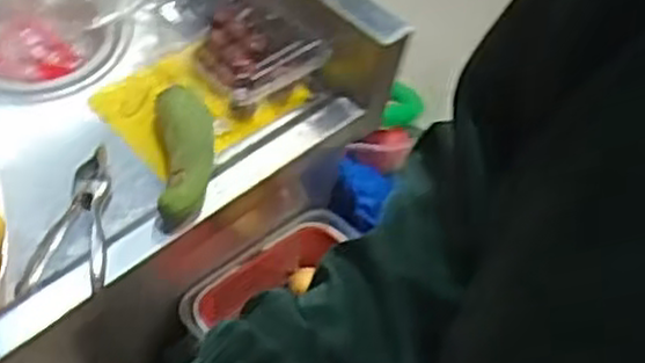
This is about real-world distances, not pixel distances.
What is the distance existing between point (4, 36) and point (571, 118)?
2.502 ft

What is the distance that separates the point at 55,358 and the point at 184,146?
34.6 centimetres

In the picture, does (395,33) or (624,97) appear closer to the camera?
(624,97)

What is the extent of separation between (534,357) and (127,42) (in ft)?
2.399

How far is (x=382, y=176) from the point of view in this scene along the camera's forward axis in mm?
1124

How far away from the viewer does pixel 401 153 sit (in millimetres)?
1147

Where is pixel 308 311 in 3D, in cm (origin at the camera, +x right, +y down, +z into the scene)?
(-0.8, 6.5, 43.4)

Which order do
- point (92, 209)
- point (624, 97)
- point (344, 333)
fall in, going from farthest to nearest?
point (92, 209) > point (344, 333) > point (624, 97)

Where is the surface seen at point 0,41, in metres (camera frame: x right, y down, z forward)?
(-0.350, -0.155, 0.907)

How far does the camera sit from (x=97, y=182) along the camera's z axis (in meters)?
0.784

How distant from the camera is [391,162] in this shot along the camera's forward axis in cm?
115.1

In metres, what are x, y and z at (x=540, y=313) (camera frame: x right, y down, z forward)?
(0.070, 0.044, 0.299)

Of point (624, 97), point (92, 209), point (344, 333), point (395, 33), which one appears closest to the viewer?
point (624, 97)

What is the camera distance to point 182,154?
0.804 meters

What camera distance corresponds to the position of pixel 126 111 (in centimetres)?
88.8

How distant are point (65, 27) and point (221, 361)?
65.8cm

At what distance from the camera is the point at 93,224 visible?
2.511 ft

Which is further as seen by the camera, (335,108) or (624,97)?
(335,108)

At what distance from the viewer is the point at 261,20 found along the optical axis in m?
0.909

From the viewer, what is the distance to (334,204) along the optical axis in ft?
3.585

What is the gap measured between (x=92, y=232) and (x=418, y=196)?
39.6 centimetres

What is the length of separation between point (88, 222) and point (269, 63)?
238 mm
